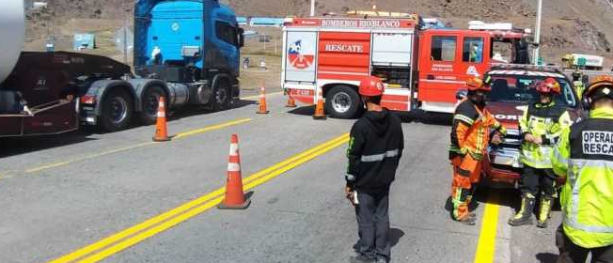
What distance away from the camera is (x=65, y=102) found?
11955 millimetres

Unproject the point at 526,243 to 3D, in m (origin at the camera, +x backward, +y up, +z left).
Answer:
(-6.27, -1.13, -2.22)

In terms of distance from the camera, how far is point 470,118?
6.54m

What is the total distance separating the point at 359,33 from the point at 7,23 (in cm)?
863

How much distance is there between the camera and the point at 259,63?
42953 mm

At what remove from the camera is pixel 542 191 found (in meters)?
6.97

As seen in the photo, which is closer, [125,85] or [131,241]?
[131,241]

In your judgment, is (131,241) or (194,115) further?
(194,115)

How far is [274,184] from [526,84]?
4.48 metres

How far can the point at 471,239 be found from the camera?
6383mm

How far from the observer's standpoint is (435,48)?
1580 cm

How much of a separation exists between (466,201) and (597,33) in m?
73.3

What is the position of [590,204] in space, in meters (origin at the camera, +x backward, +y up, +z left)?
(-4.21, -0.49, -1.93)

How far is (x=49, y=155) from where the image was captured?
36.1 feet

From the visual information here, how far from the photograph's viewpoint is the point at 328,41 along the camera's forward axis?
16963 millimetres

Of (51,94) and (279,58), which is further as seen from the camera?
(279,58)

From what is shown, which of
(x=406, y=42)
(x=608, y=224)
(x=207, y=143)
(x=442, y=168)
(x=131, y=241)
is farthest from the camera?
(x=406, y=42)

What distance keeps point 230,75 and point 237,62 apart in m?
0.58

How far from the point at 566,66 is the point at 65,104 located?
48107mm

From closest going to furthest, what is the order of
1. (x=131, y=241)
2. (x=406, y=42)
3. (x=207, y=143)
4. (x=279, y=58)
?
(x=131, y=241) → (x=207, y=143) → (x=406, y=42) → (x=279, y=58)

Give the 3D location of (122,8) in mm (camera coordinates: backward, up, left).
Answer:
(-76632, 14486, 21646)

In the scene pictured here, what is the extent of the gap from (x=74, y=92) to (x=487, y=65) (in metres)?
9.40

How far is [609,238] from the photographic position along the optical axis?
4179mm
